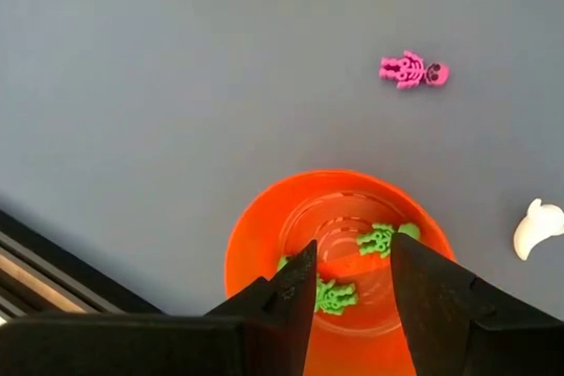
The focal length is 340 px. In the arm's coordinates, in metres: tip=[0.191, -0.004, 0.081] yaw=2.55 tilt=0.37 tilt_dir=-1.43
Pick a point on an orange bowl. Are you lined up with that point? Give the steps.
Orange bowl: at (324, 205)
Spot straight below the gripper: (370, 213)
Offset right in the image ≈ -0.027 m
Offset up in the image ≈ 0.005 m
Image right, in the arm's axes = (cos(yaw), sin(yaw)) = (cos(2.55), sin(2.55)) = (-0.830, 0.558)
Image up, in the arm's axes = (-sin(yaw), cos(yaw)) = (-0.558, -0.830)
Move = offset right × image right + offset up × image up = -0.027 × (-0.830, 0.558) + 0.005 × (-0.558, -0.830) = (0.020, -0.019) m
Target = tip + move = (0.191, -0.004) + (0.020, -0.019) = (0.211, -0.023) m
Distance to move = √(0.020² + (-0.019)²) = 0.028 m
Lined up (within 0.02 m)? 0.028 ≥ 0.02, so no
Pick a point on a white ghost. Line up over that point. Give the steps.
White ghost: at (542, 225)
Spot straight below the gripper: (370, 213)
Offset right in the image ≈ 0.085 m
Offset up in the image ≈ -0.002 m
Image right, in the arm's axes = (cos(yaw), sin(yaw)) = (cos(2.55), sin(2.55)) = (-0.830, 0.558)
Image up, in the arm's axes = (-sin(yaw), cos(yaw)) = (-0.558, -0.830)
Move = offset right × image right + offset up × image up = 0.085 × (-0.830, 0.558) + (-0.002) × (-0.558, -0.830) = (-0.069, 0.049) m
Target = tip + move = (0.191, -0.004) + (-0.069, 0.049) = (0.122, 0.045) m
Distance to move = √((-0.069)² + 0.049²) = 0.085 m
Lined up to begin with (within 0.02 m)? 0.085 ≥ 0.02, so no
